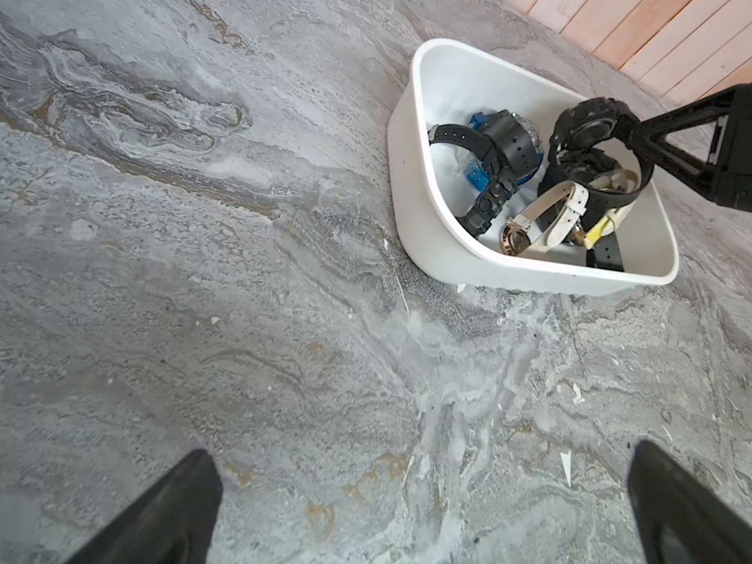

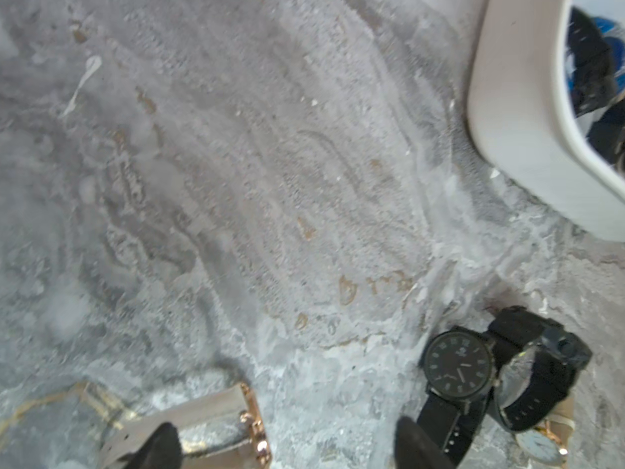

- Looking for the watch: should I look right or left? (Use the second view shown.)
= right
